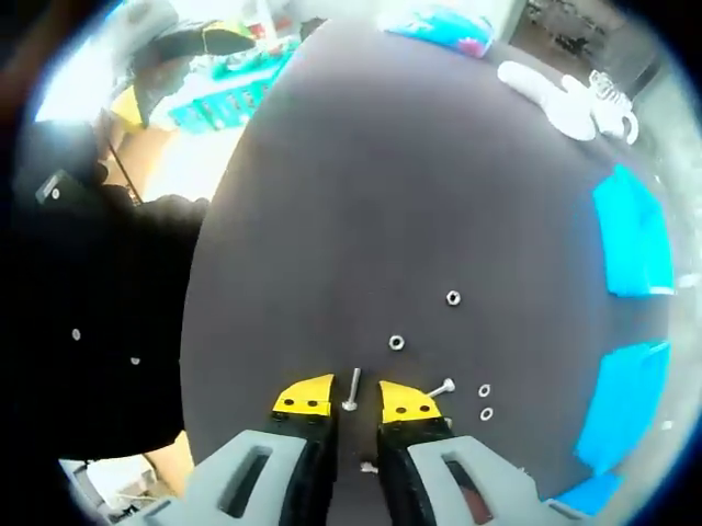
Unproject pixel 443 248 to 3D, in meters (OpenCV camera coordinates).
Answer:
(0.048, -0.013, 0.134)

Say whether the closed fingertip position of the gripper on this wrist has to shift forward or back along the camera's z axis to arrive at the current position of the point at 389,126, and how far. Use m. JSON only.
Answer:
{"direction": "forward", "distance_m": 0.022}

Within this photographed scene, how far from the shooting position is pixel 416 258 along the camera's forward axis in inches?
5.23

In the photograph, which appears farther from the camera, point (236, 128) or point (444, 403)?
point (236, 128)

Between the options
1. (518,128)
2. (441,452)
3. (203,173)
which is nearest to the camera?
(441,452)

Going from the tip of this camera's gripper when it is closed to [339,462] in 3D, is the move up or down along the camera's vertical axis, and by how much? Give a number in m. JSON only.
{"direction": "down", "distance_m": 0.070}

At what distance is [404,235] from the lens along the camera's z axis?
13.5cm

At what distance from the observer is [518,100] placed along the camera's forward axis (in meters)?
0.159

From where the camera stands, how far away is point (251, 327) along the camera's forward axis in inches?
5.04

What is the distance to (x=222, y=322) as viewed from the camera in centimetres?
12.9

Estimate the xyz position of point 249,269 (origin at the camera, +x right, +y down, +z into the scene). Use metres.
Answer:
(-0.071, -0.001, 0.134)

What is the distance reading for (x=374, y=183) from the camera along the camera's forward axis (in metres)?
0.141

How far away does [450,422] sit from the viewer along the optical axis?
0.373ft

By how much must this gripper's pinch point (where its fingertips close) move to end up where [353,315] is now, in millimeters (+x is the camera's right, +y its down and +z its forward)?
(-16, -31, 1)

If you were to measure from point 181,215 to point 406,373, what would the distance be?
1.167ft

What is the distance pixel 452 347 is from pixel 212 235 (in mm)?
175

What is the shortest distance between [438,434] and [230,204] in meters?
0.177

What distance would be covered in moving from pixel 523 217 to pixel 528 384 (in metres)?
0.119

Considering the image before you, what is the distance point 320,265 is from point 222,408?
4.87 inches

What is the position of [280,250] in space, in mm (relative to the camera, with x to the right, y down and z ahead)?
(-50, -12, 135)

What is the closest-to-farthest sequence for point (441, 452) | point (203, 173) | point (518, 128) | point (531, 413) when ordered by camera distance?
point (441, 452) → point (531, 413) → point (518, 128) → point (203, 173)

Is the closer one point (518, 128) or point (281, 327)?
point (281, 327)

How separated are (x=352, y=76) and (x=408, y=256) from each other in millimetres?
182

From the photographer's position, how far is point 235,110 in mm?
873

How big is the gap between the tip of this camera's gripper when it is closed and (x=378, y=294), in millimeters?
42

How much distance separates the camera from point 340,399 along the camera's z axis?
4.73 inches

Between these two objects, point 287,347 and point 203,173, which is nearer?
point 287,347
